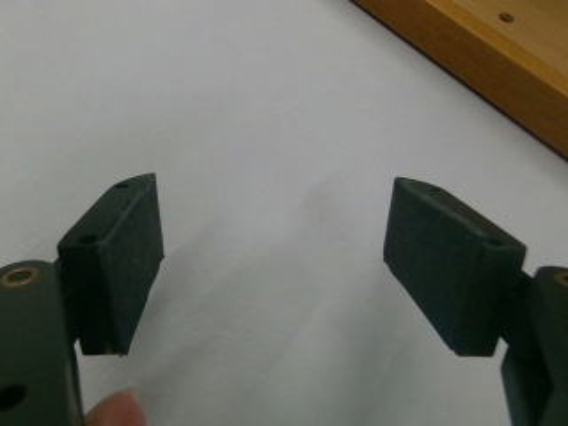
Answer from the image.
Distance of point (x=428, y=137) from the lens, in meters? 0.160
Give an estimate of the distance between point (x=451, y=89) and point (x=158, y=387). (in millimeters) 166
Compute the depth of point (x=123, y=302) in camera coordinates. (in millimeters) 74
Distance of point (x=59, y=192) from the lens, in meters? 0.123
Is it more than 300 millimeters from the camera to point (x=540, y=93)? no
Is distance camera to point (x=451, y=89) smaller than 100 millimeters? no
